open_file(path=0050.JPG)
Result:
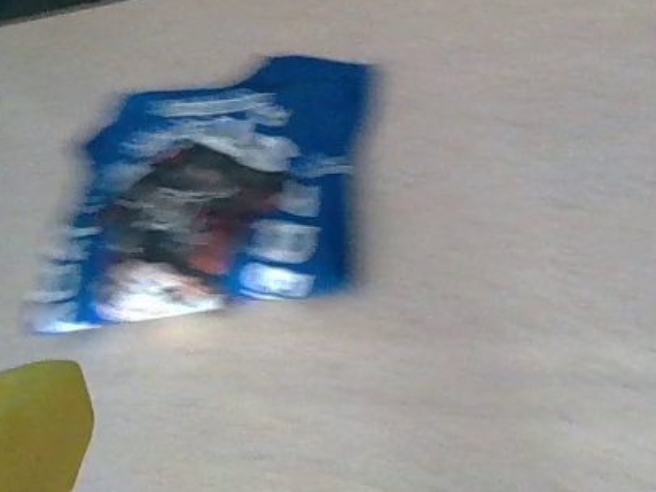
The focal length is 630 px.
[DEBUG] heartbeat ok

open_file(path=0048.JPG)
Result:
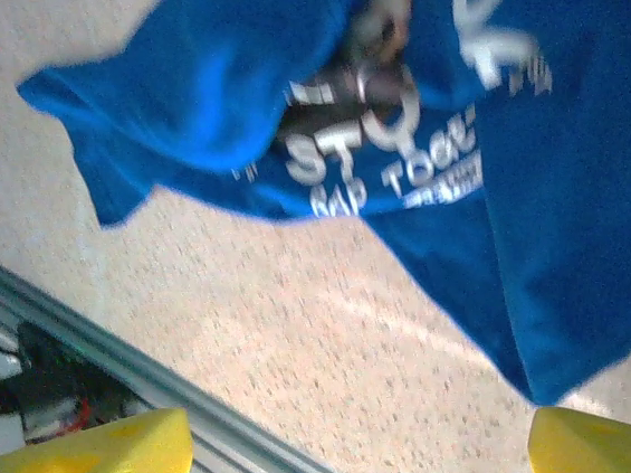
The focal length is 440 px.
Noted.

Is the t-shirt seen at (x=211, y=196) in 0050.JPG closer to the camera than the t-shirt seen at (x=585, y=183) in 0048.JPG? No
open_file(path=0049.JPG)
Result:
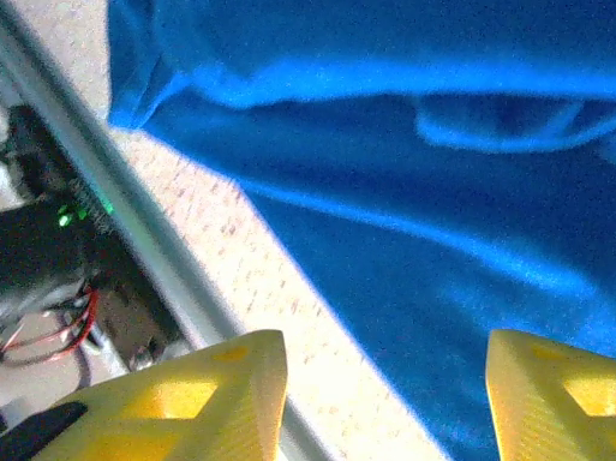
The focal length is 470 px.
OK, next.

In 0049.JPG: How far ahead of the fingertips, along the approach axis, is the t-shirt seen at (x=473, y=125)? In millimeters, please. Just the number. 37
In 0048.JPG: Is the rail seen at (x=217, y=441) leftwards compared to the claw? Yes
